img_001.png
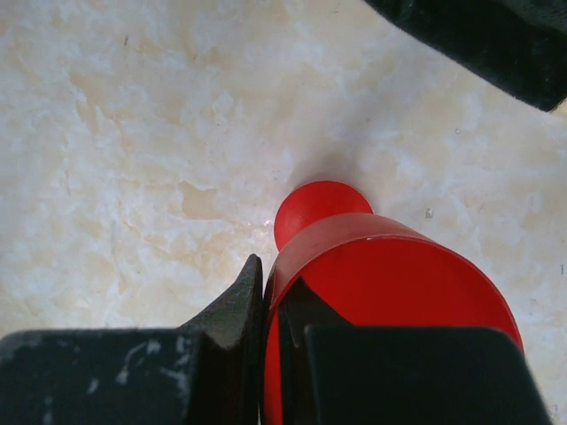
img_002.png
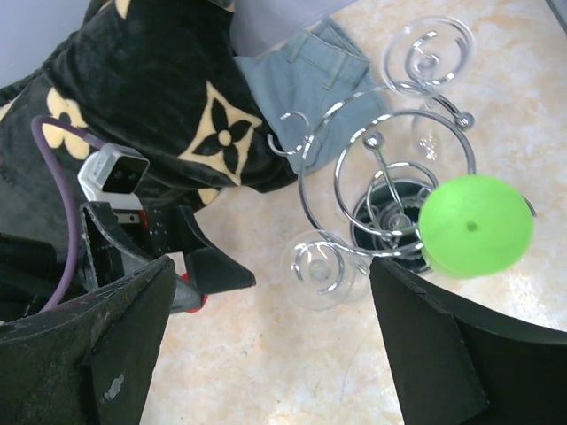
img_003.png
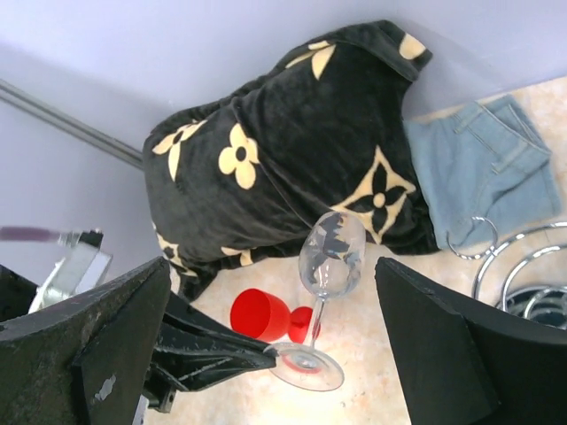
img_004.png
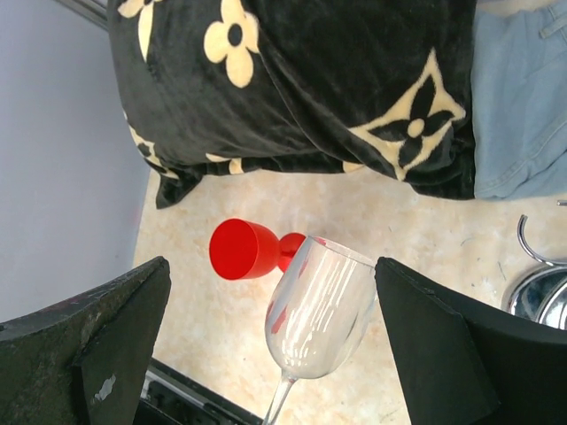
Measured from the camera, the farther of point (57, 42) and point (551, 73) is point (57, 42).
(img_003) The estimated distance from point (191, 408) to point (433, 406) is 79.4 cm.
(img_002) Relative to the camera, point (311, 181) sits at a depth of 58.3 cm.
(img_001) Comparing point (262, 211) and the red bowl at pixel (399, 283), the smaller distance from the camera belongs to the red bowl at pixel (399, 283).
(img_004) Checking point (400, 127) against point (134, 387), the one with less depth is point (134, 387).
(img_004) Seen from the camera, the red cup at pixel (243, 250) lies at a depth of 45.2 cm.
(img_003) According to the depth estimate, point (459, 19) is 50.8 cm from the camera.
